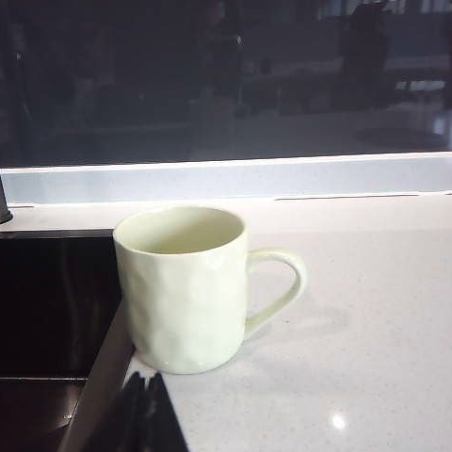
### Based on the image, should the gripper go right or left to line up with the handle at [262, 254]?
Right.

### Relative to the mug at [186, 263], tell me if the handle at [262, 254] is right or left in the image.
Right.

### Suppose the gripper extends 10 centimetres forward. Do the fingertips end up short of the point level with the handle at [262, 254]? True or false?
True.

